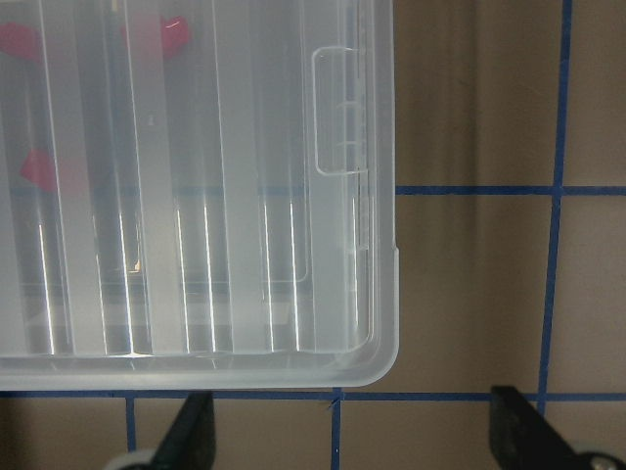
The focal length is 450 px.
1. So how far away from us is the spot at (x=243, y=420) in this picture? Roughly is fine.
about 21 in
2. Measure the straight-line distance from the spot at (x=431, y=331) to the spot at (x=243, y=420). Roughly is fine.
about 10 in
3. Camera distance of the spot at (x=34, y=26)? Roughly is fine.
about 13 in
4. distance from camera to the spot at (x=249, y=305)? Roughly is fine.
about 15 in
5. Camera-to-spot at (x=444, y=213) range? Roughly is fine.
about 20 in
